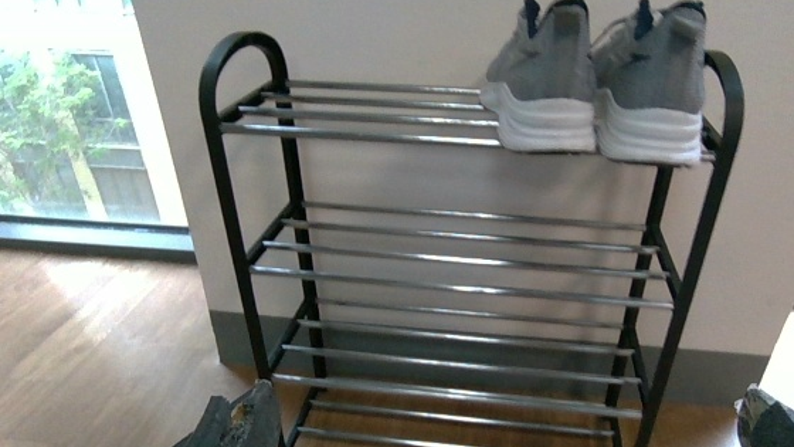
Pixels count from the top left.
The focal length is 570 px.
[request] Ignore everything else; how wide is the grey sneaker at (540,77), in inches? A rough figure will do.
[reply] 4in
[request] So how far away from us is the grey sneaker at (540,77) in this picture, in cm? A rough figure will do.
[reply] 46cm
